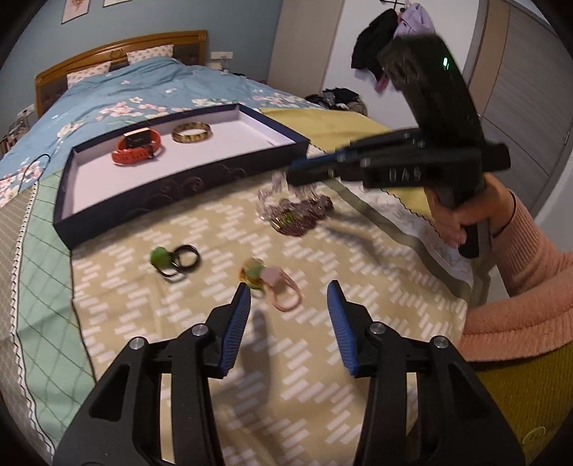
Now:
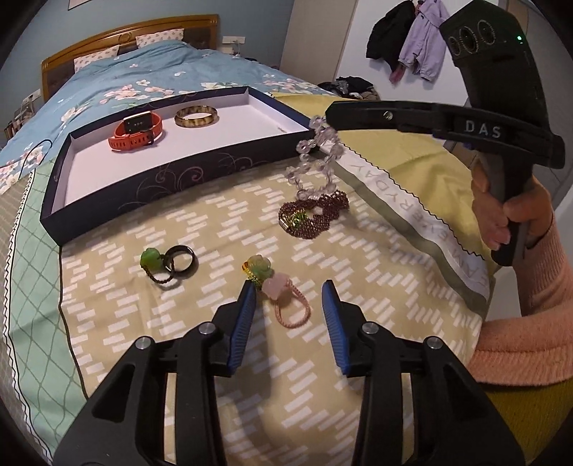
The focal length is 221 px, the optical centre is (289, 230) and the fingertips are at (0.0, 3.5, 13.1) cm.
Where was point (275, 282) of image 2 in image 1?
[270, 272]
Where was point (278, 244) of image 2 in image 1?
[271, 242]
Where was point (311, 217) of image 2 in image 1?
[300, 218]
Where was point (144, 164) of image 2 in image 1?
[148, 176]
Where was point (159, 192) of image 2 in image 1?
[163, 200]
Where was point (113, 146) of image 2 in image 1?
[116, 160]
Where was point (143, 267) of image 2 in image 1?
[152, 264]
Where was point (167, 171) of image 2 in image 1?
[170, 181]
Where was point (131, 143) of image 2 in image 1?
[133, 158]
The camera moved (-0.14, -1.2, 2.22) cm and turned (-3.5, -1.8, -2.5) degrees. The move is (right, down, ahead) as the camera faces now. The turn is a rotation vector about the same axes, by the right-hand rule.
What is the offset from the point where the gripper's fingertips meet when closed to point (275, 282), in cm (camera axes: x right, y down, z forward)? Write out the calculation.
Match in image 1: (270, 272)
Lens distortion: small
Corrected for the turn = (270, 272) rotated by (3.5, 1.8, 2.5) degrees = (276, 257)
Shift in y = 257 - 282 = -25 px
Pixels from centre = 257 - 230 = 27 px
Depth = (focal length · move down - pixels from centre · move ahead) / shift = (221 · (-1.2) - 27 · 2.22) / (-25) = (-265.2 - 59.94) / (-25) = -325.14 / (-25) = 13.0 cm
Right of the camera = (x - centre x) · depth / focal length = (275 - 289) · 13.0 / 221 = -0.8 cm
Down from the camera = (y - centre y) · depth / focal length = (282 - 230) · 13.0 / 221 = 3.1 cm
From the fingertips = (right, down, depth) - fingertips = (-0.8, 3.1, 13.0) - (0.0, 3.5, 13.1) = (-0.8, -0.4, -0.1) cm
Would the fingertips close on that exact spot? yes
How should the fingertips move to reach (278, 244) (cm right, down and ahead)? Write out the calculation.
Match in image 1: (271, 242)
Lens distortion: small
Corrected for the turn = (271, 242) rotated by (3.5, 1.8, 2.5) degrees = (278, 228)
Shift in y = 228 - 244 = -16 px
Pixels from centre = 228 - 230 = -2 px
Depth = (focal length · move down - pixels from centre · move ahead) / shift = (221 · (-1.2) - (-2) · 2.22) / (-16) = (-265.2 - (-4.44)) / (-16) = -260.76 / (-16) = 16.3 cm
Right of the camera = (x - centre x) · depth / focal length = (278 - 289) · 16.3 / 221 = -0.8 cm
Down from the camera = (y - centre y) · depth / focal length = (244 - 230) · 16.3 / 221 = 1.0 cm
From the fingertips = (right, down, depth) - fingertips = (-0.8, 1.0, 16.3) - (0.0, 3.5, 13.1) = (-0.8, -2.5, 3.2) cm
Would the fingertips close on that exact spot? no
